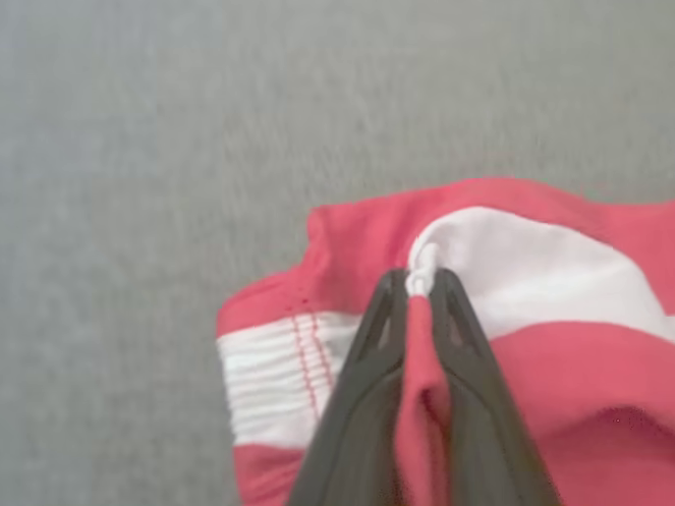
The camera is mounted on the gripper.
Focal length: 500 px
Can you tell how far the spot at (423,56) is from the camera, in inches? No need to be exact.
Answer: 8in
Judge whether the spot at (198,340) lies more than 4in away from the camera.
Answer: Yes
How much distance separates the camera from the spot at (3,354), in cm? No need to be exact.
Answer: 14cm
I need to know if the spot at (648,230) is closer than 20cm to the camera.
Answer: Yes
